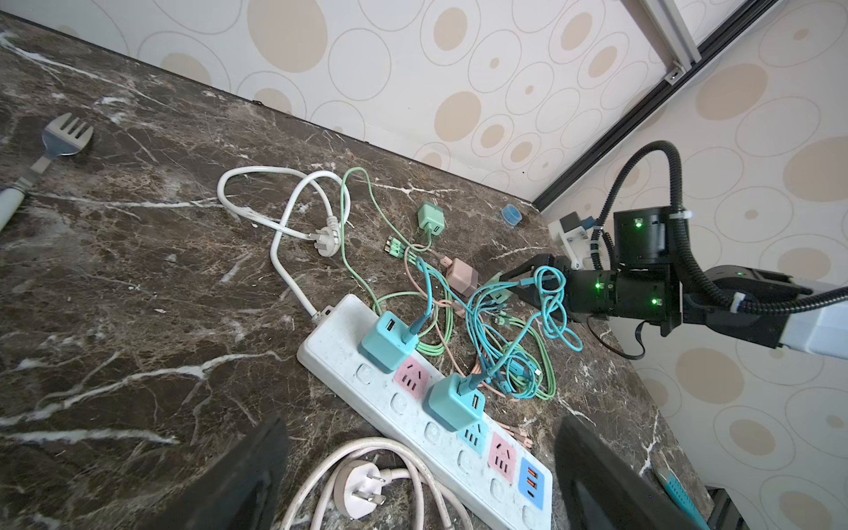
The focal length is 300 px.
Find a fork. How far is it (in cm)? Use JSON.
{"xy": [72, 131], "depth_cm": 27.0}
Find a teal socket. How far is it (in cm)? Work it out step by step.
Location: (384, 348)
Edges: (371, 328), (406, 358)
Size in the image = √((406 − 371)² + (358 − 328)²) = 46 px
Actual size ≈ 3.9 cm
Distance = focal length × actual size / size in the image = 300 × 3.9 / 46 = 25.4 cm
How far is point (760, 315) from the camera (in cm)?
27.7
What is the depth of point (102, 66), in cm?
33.5
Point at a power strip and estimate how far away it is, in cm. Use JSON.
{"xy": [501, 482], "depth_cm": 29.5}
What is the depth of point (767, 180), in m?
0.57
